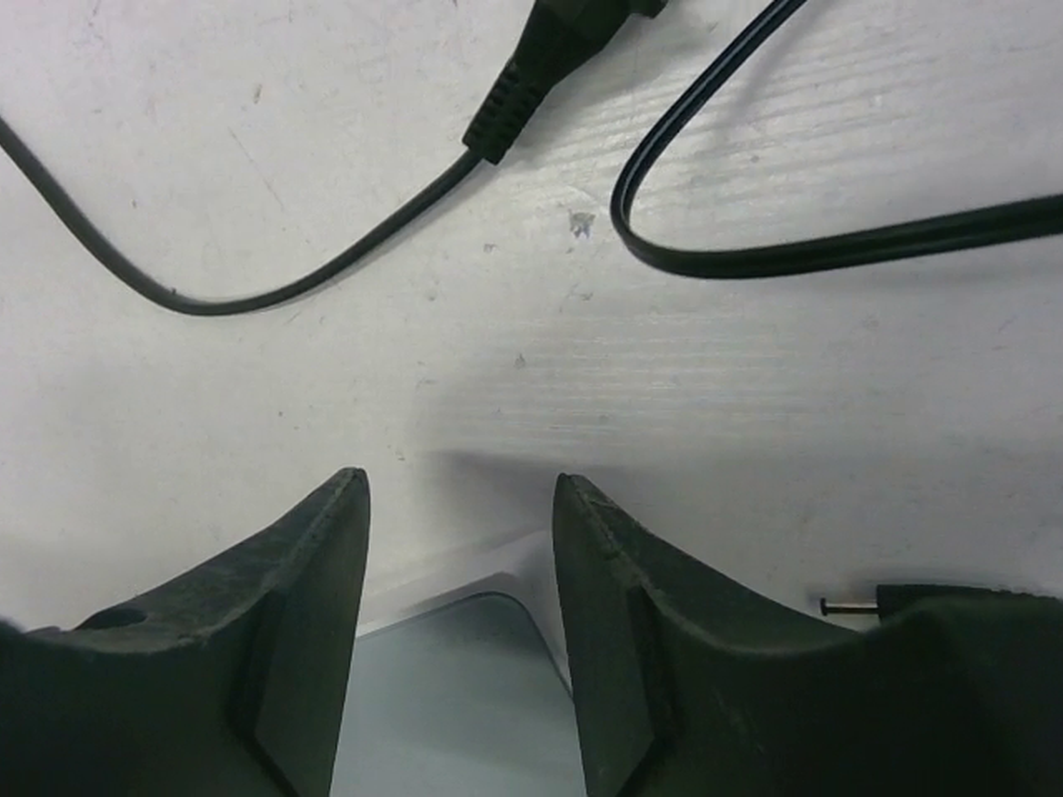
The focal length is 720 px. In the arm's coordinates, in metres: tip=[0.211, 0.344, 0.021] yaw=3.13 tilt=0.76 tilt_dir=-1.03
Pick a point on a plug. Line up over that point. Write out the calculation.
Plug: pixel (560, 50)
Going straight down, the gripper lands at: (489, 465)
Error right in the picture ~ 0.021 m
Error up in the picture ~ 0.080 m
Picture right, in the arm's axes = (cos(yaw), sin(yaw)) = (cos(3.13), sin(3.13)) = (-1.000, 0.012)
Picture up, in the arm's axes = (-sin(yaw), cos(yaw)) = (-0.012, -1.000)
Move = error right * picture right + error up * picture up = 0.021 * (-1.000, 0.012) + 0.080 * (-0.012, -1.000) = (-0.022, -0.080) m
Goal = tip + move = (0.211, 0.344) + (-0.022, -0.080) = (0.189, 0.264) m
Length of the move = sqrt((-0.022)**2 + (-0.080)**2) = 0.083 m
Lined up before the move (within 0.02 m)? 0.083 >= 0.02, so no
